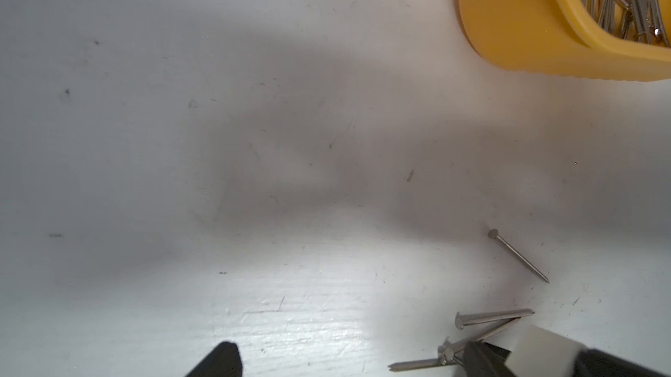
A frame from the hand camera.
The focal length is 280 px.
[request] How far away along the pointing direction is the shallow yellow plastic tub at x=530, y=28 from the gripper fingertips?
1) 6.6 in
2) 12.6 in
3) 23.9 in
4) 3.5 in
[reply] 4
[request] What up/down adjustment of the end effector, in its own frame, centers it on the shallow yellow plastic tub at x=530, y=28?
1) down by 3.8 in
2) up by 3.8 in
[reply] 2
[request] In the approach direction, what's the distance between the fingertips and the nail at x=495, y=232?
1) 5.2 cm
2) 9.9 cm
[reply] 2
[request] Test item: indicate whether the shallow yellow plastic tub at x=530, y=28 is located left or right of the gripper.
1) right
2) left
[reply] 1
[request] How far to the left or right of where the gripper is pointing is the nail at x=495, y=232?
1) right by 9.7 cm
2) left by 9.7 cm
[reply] 1
